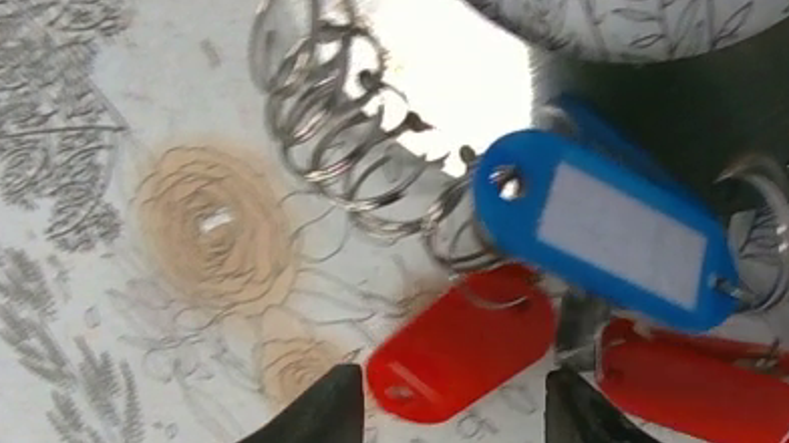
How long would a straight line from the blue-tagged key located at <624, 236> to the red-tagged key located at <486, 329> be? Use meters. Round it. 0.04 meters
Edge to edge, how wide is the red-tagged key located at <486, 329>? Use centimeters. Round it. 2 centimeters
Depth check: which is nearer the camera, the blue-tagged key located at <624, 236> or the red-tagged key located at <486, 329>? the blue-tagged key
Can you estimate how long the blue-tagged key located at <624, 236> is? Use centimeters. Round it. 5 centimeters
